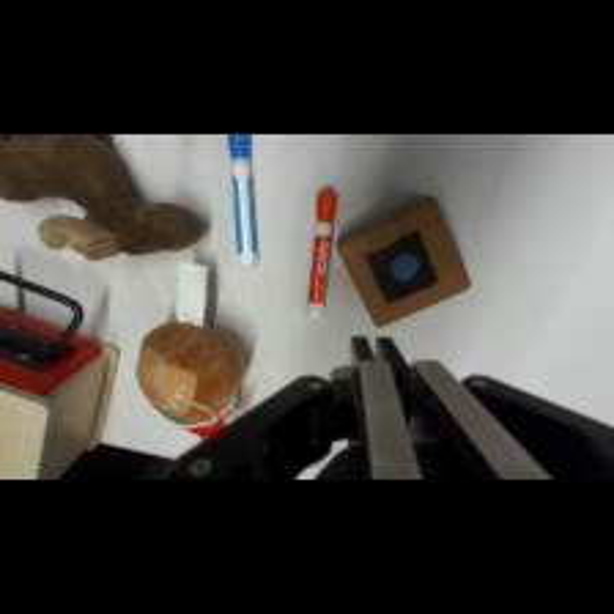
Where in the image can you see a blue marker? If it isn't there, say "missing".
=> (242,198)
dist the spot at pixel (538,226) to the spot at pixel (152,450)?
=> around 48.6 centimeters
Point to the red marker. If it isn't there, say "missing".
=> (324,248)
